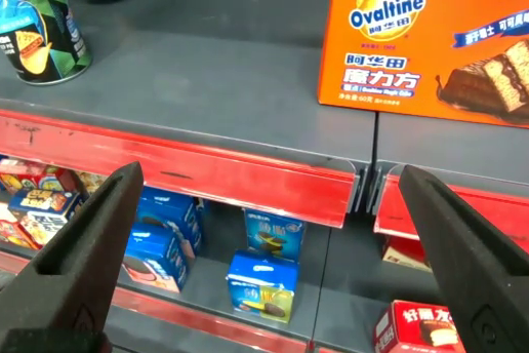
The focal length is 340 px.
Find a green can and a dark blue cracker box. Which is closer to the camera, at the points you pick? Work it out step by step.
Green can: at (31, 25), depth ≈ 26.1 cm
Dark blue cracker box: at (263, 275), depth ≈ 48.3 cm
Depths: 26.1 < 48.3
Answer: green can
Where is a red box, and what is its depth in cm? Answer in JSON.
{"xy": [22, 174], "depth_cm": 64.5}
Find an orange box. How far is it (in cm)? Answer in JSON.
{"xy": [471, 61], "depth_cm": 20.8}
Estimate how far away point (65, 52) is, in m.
0.287
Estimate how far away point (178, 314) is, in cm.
61.4
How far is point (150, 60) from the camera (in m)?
0.321
